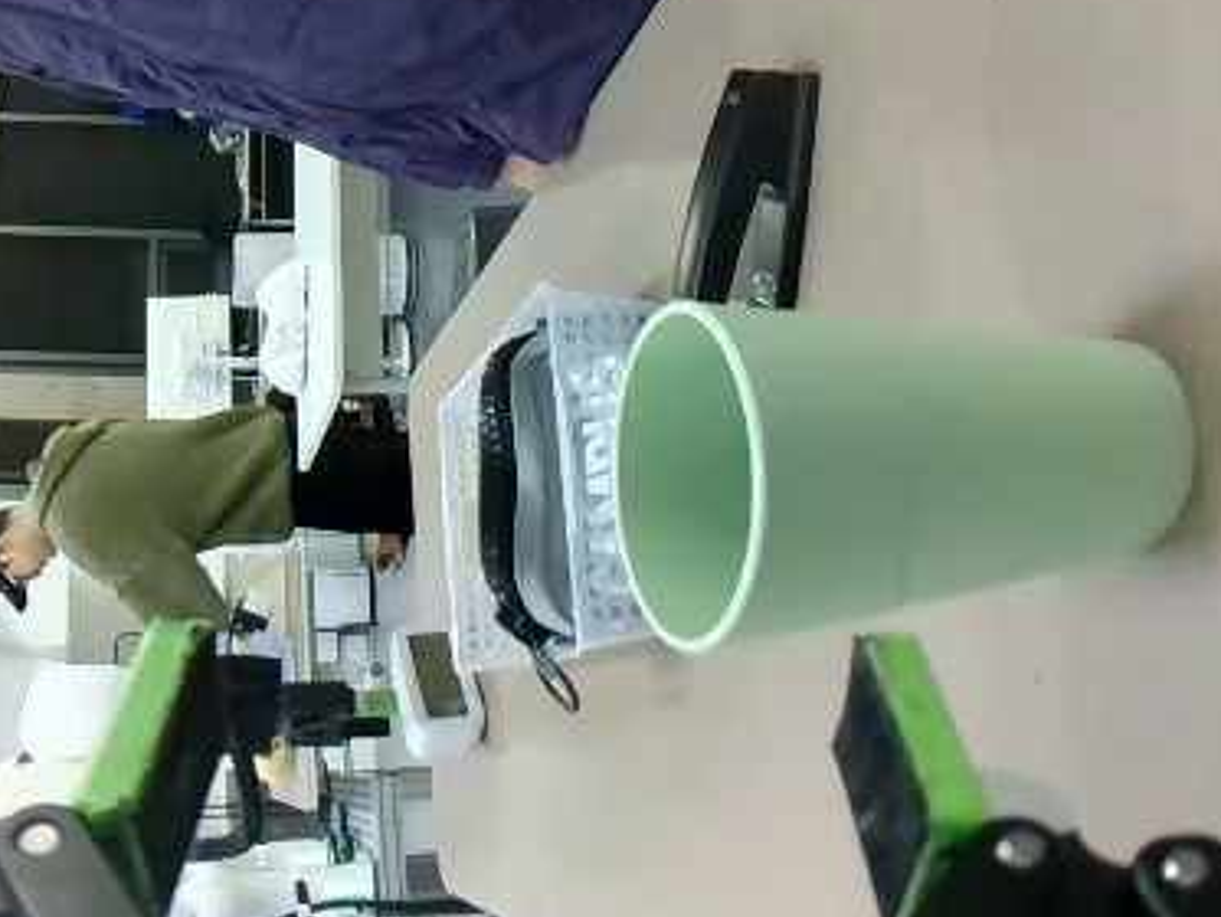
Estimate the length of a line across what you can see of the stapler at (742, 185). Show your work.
Physical size ≈ 5.3 cm
Edges: (694, 180), (808, 193)
Size in the image = sqrt((808 - 694)^2 + (193 - 180)^2) = 115 px
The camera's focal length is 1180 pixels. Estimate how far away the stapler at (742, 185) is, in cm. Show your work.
Distance = focal length * physical size / size in the image = 1180 * 5.3 / 115 = 54.4 cm
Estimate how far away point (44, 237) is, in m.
5.249
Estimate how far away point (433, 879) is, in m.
2.427
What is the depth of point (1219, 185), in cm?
29.2
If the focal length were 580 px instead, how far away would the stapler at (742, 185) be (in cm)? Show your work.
Distance = focal length * physical size / size in the image = 580 * 5.3 / 115 = 26.7 cm
